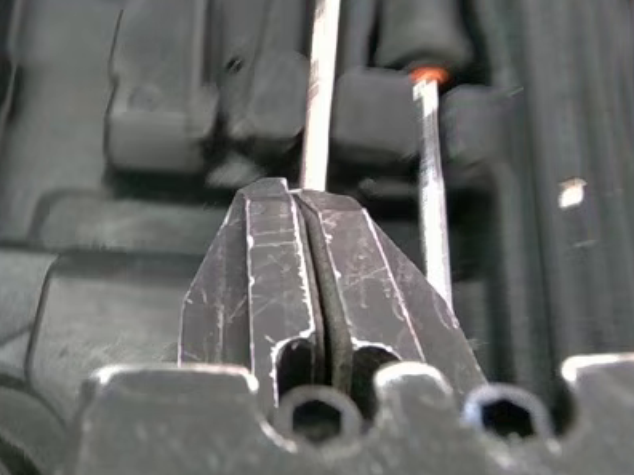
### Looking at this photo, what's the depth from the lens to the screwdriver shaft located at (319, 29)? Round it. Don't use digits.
thirteen centimetres

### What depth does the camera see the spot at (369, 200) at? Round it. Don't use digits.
thirteen centimetres

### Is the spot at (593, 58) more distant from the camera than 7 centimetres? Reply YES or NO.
YES

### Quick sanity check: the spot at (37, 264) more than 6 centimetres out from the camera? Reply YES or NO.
YES

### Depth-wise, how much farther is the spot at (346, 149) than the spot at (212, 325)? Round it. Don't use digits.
five centimetres

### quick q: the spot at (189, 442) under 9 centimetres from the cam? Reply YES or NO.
YES

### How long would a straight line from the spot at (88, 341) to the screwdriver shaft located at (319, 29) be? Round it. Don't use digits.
eight centimetres

